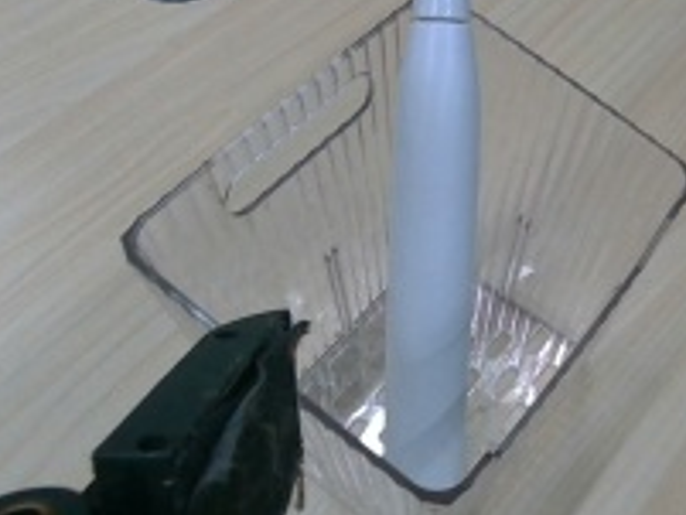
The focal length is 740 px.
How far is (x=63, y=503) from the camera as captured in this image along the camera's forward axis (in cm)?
7.1

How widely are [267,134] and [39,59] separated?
22.6 cm

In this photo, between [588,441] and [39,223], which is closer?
[588,441]

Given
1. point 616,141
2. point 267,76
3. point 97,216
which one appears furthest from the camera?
point 267,76

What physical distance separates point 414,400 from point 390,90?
8.8 centimetres

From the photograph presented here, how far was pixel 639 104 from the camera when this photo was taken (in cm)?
33.6

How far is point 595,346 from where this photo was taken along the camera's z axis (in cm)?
26.9

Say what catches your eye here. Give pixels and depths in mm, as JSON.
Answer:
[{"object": "rod", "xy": [435, 237], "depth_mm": 198}, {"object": "box", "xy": [267, 182], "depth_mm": 195}]

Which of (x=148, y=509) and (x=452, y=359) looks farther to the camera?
(x=452, y=359)

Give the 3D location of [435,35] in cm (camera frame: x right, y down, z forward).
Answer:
(2.4, -5.6, 18.9)

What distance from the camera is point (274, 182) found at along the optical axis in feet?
0.644

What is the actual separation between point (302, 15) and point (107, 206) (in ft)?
0.442

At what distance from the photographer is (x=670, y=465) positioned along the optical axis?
0.242 m

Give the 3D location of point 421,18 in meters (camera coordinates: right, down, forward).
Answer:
(0.020, -0.060, 0.190)

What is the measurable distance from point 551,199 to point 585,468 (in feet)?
0.319

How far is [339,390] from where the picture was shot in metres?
0.264

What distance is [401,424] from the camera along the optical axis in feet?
0.706

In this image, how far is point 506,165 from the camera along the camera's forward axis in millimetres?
226
